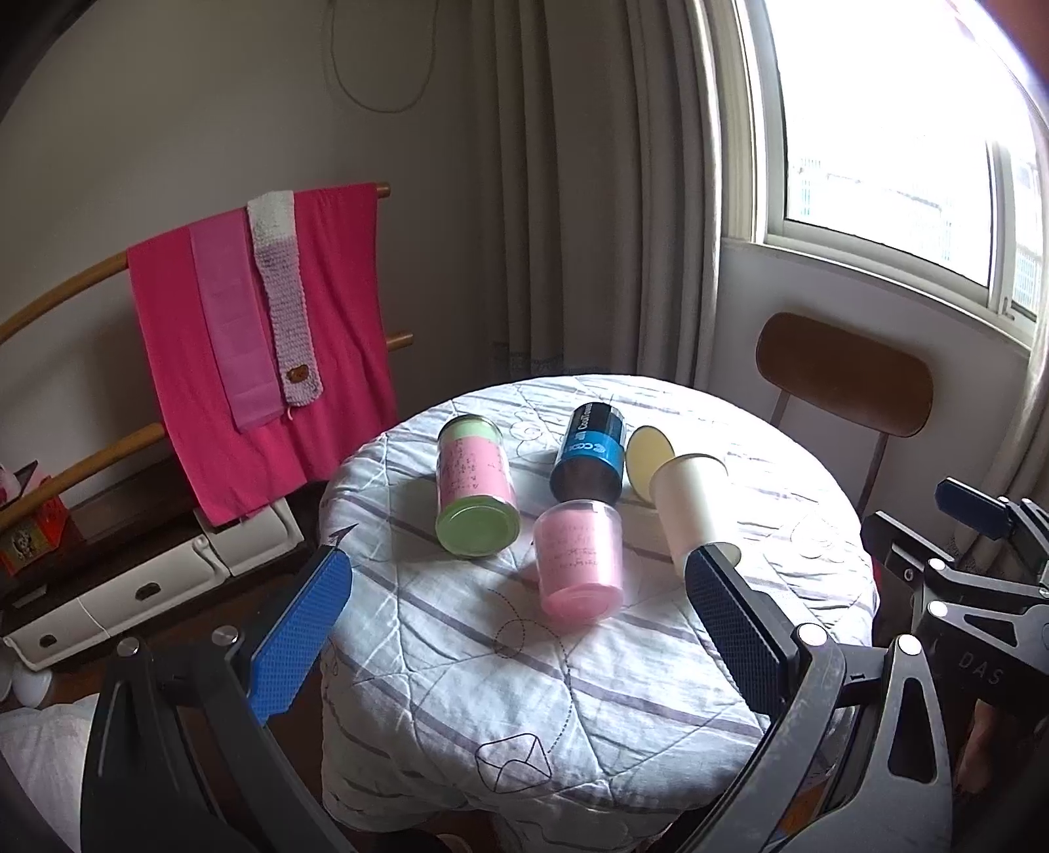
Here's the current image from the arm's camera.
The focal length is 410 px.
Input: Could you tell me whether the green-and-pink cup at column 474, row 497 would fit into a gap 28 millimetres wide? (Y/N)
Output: N.
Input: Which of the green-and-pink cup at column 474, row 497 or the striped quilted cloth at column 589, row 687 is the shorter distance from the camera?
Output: The striped quilted cloth, it seems.
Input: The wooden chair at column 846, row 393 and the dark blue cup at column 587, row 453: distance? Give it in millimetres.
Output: I'd say 722 millimetres.
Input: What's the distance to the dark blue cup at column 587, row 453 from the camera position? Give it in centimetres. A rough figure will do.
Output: It's about 34 centimetres away.
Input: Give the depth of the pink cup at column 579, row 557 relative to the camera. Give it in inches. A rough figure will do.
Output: I'd estimate 10 inches.
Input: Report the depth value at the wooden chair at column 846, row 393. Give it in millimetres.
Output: 645 millimetres or so.
